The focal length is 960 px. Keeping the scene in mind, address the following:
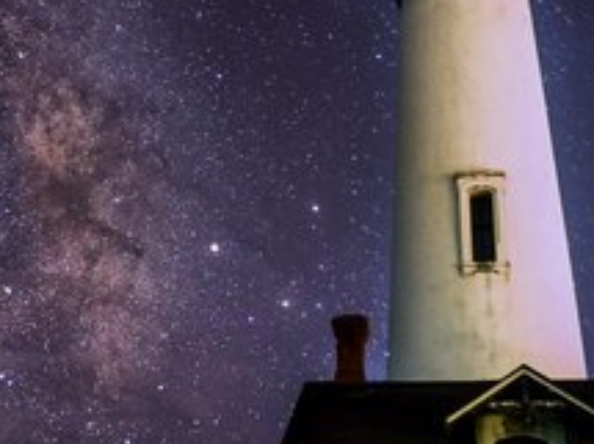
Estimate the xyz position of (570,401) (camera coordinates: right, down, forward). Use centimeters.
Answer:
(485, 319, 1748)

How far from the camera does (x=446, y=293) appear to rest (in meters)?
21.8

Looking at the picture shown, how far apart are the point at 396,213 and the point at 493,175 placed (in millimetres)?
2485

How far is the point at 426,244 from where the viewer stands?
22393mm

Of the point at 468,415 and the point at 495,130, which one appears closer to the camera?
the point at 468,415

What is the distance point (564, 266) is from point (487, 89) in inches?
182

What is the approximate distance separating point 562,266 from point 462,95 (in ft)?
15.5

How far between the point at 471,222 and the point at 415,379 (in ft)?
12.5

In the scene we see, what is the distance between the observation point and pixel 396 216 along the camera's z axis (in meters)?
23.5

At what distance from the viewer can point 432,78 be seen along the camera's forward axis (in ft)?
79.2

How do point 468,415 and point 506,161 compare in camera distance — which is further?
point 506,161

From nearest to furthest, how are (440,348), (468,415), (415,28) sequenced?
(468,415) → (440,348) → (415,28)

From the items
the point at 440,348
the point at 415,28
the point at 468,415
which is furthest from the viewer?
the point at 415,28

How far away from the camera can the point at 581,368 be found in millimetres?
21871

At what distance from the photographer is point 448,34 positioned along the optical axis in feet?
80.3

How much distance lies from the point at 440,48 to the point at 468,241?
5385 millimetres

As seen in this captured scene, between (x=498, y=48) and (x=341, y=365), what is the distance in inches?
352

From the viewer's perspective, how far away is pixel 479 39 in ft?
79.7

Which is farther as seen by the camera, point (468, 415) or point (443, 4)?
point (443, 4)

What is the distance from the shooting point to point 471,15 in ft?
80.8

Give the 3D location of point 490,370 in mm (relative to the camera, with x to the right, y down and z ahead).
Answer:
(4088, 3159, 20759)

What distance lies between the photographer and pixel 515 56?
24457 mm

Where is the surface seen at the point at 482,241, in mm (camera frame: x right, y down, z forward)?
(4167, 426, 22085)
